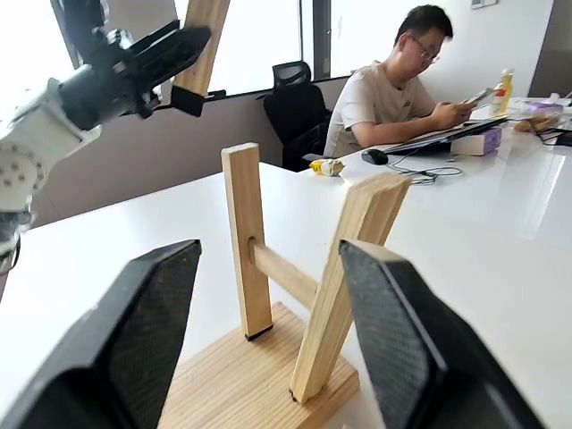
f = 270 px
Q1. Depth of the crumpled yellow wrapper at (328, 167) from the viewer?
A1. 82.3 cm

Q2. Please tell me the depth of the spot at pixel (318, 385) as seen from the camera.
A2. 24.5 cm

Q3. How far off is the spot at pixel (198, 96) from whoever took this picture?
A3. 27.5 cm

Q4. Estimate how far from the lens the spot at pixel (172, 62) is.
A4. 24.0 cm

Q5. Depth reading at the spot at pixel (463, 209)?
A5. 57.2 cm

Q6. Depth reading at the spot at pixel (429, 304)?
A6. 6.3 cm

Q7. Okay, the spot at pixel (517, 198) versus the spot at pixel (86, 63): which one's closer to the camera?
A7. the spot at pixel (86, 63)

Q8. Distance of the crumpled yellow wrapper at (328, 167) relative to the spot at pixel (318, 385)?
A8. 67.5 cm

